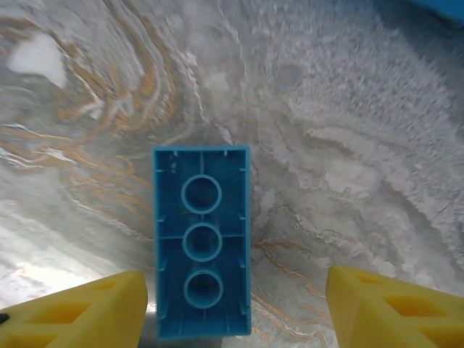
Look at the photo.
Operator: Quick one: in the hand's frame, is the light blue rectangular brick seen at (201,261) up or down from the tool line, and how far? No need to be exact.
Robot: 6 mm up
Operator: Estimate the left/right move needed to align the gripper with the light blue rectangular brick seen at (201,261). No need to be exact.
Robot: 12 mm left
